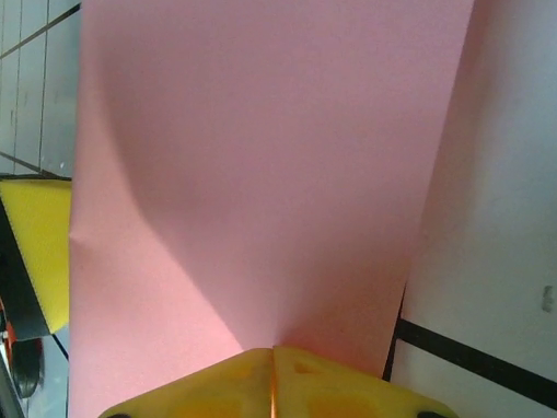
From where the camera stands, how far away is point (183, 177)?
129 mm

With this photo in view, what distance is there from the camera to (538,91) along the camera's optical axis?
65 millimetres

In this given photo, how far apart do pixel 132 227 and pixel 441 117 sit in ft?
0.352

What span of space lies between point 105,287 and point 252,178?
0.080 metres

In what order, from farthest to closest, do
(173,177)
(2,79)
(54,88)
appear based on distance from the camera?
1. (2,79)
2. (54,88)
3. (173,177)

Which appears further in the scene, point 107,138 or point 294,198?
point 107,138

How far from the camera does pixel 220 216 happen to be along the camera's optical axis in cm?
11.8

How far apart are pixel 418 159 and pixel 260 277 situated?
0.049m

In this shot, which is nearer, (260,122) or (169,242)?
(260,122)

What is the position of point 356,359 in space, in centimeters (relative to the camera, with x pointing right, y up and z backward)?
(1.6, -3.1, -8.9)

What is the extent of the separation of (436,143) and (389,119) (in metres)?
0.011

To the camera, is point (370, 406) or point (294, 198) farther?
point (294, 198)

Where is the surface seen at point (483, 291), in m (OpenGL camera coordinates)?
(0.033, -0.013, -0.071)

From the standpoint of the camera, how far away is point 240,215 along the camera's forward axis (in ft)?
0.371

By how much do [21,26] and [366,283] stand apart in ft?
1.336

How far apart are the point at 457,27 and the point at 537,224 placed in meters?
0.035

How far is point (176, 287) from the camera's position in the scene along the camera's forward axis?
0.435ft

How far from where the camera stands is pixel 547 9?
0.064 metres

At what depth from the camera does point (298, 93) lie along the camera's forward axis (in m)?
0.099

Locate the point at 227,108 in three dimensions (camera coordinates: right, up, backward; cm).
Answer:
(-1.4, 2.7, -11.5)

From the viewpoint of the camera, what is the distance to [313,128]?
0.314 ft

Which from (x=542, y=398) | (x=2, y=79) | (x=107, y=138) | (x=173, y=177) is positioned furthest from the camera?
(x=2, y=79)

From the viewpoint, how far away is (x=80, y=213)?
156 millimetres
